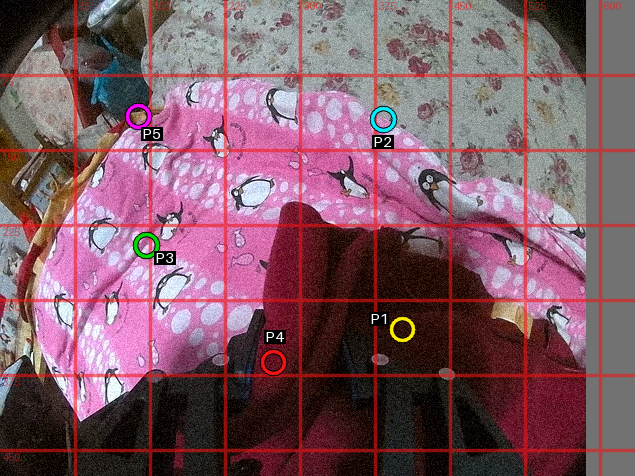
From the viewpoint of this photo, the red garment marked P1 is 116 millimetres away.
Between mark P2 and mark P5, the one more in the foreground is mark P2.
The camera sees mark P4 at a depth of 79 millimetres.
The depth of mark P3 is 262 millimetres.
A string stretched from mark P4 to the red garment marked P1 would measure 80 millimetres.
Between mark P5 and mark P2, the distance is 461 millimetres.
